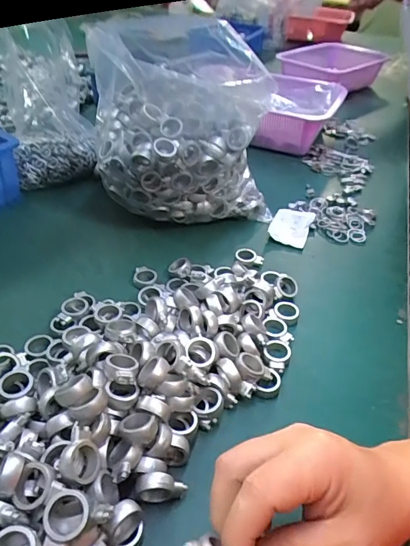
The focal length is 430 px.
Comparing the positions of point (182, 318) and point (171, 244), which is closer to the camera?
point (182, 318)

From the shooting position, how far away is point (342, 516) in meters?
0.210

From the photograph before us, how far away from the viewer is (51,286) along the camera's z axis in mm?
485

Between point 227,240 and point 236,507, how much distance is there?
387 mm

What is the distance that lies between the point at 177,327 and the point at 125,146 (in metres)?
0.217

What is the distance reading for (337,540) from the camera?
207mm

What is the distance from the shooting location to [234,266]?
18.92 inches

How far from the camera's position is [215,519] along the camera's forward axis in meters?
0.216

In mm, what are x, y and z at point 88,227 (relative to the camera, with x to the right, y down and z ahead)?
(-156, -61, 574)

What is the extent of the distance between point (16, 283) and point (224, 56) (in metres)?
0.353

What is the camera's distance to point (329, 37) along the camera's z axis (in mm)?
1005

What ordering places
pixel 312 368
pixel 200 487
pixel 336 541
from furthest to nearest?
pixel 312 368, pixel 200 487, pixel 336 541

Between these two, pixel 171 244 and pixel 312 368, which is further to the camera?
pixel 171 244

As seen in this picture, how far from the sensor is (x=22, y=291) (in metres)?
0.478

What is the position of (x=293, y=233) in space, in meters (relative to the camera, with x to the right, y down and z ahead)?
(0.116, -0.052, 0.560)

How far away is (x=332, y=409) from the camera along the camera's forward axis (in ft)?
1.202

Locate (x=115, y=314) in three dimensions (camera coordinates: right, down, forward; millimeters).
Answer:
(-85, 40, 410)

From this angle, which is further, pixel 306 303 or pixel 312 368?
pixel 306 303

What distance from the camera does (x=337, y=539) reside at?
0.207 meters

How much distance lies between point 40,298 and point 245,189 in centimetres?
29.5

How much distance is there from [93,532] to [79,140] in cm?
54.2

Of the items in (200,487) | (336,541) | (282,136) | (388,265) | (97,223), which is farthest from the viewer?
(282,136)

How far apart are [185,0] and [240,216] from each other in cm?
160.8
